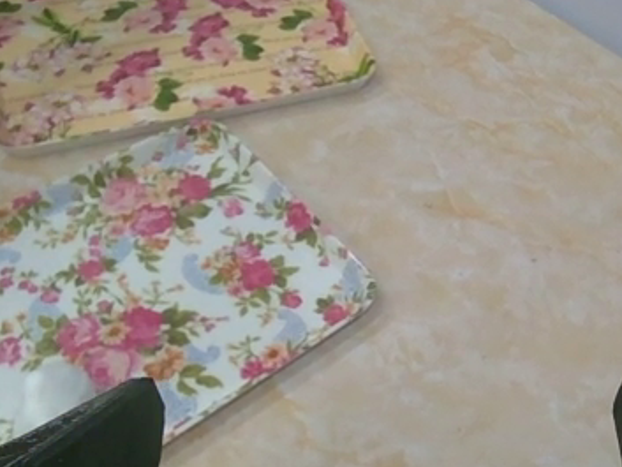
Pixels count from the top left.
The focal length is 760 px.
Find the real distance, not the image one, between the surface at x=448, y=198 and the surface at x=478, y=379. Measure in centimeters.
About 15.3 cm.

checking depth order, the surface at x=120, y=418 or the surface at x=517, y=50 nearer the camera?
The surface at x=120, y=418.

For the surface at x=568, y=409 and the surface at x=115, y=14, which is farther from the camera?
The surface at x=115, y=14.

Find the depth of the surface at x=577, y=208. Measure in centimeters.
About 55.6 cm.

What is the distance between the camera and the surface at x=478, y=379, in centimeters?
About 46.3 cm.

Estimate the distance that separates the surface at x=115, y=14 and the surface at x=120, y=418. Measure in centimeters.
About 61.9 cm.

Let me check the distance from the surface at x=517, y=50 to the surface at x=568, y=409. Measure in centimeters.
About 35.5 cm.

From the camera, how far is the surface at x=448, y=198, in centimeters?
About 56.2 cm.

